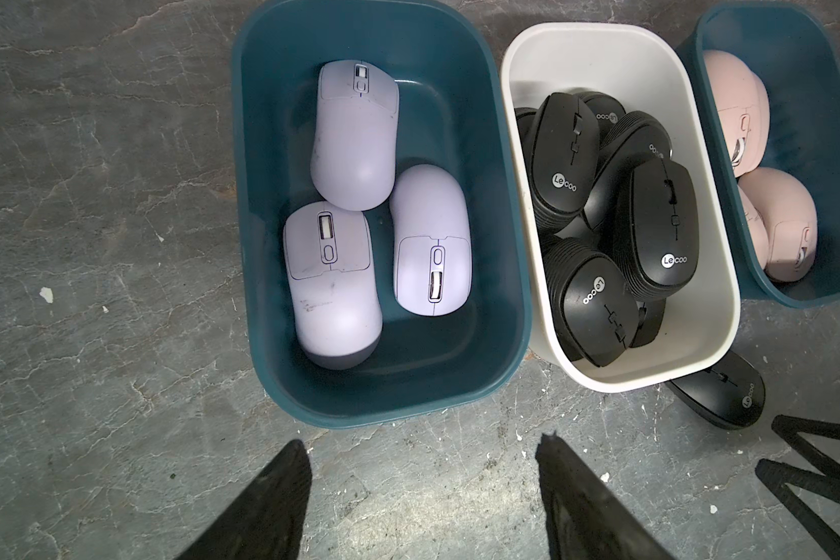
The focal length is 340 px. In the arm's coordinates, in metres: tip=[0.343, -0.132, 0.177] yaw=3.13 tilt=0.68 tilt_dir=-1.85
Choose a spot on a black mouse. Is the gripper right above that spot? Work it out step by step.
Black mouse: at (721, 392)
Going straight down, the gripper lands at: (385, 394)
Error right in the image: about 0.287 m
Error up in the image: about -0.012 m
Image right, in the arm's axes = (cos(yaw), sin(yaw)) = (cos(3.13), sin(3.13)) = (-1.000, 0.012)
Image up, in the arm's axes = (-sin(yaw), cos(yaw)) = (-0.012, -1.000)
Move = error right * image right + error up * image up = 0.287 * (-1.000, 0.012) + (-0.012) * (-0.012, -1.000) = (-0.287, 0.015) m
New position = tip + move = (0.343, -0.132) + (-0.287, 0.015) = (0.056, -0.117) m
Distance to move = sqrt((-0.287)^2 + 0.015^2) = 0.287 m
Lined up (within 0.02 m)? 0.287 >= 0.02, so no
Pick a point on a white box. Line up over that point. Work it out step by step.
White box: at (563, 57)
Going straight down, the gripper lands at: (385, 394)
Error right in the image: about 0.137 m
Error up in the image: about 0.240 m
Image right, in the arm's axes = (cos(yaw), sin(yaw)) = (cos(3.13), sin(3.13)) = (-1.000, 0.012)
Image up, in the arm's axes = (-sin(yaw), cos(yaw)) = (-0.012, -1.000)
Move = error right * image right + error up * image up = 0.137 * (-1.000, 0.012) + 0.240 * (-0.012, -1.000) = (-0.140, -0.238) m
New position = tip + move = (0.343, -0.132) + (-0.140, -0.238) = (0.203, -0.370) m
Distance to move = sqrt((-0.140)^2 + (-0.238)^2) = 0.276 m
Already lined up (within 0.02 m)? 0.276 >= 0.02, so no
